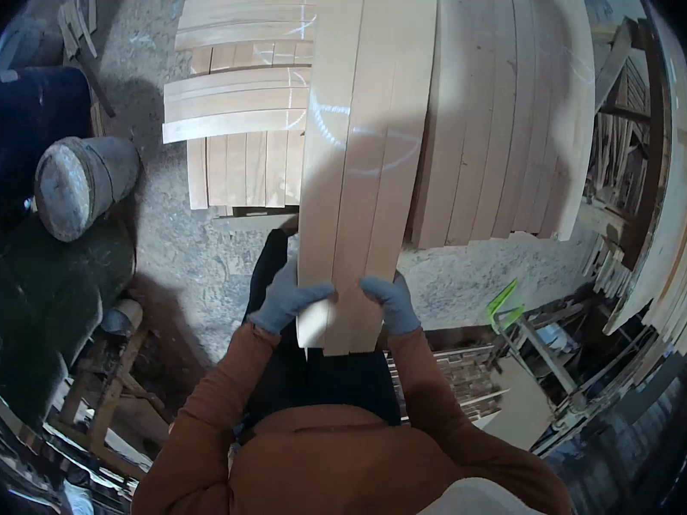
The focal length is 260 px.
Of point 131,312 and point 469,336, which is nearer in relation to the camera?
point 131,312

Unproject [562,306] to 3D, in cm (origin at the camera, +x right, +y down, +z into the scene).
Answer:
(194.8, 43.4, 170.8)

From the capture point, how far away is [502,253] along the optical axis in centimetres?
127.2

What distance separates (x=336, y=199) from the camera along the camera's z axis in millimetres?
304

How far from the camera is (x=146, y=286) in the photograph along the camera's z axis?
1030mm

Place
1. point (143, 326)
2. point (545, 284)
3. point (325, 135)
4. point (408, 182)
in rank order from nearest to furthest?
point (325, 135)
point (408, 182)
point (143, 326)
point (545, 284)

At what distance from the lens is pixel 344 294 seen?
1.228 ft

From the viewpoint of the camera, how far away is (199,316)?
46.19 inches

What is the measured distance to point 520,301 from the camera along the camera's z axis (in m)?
1.459

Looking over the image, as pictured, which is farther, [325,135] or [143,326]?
[143,326]

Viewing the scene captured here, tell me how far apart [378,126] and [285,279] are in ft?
0.777

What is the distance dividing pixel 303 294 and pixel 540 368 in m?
2.864

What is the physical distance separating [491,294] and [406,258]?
0.690 m

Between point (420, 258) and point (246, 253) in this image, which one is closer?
point (246, 253)

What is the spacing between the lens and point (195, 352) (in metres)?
1.337

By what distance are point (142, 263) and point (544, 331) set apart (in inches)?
101.24

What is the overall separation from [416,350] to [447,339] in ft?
4.307

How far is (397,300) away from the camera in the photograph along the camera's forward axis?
1.199ft

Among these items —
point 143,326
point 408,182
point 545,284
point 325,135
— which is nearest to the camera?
point 325,135

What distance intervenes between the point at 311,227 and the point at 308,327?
169 mm

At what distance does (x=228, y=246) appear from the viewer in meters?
0.999

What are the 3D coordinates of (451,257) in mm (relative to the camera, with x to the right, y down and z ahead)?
(523, 1, 1205)

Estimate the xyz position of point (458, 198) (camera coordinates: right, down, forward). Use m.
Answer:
(0.160, -0.082, 0.336)
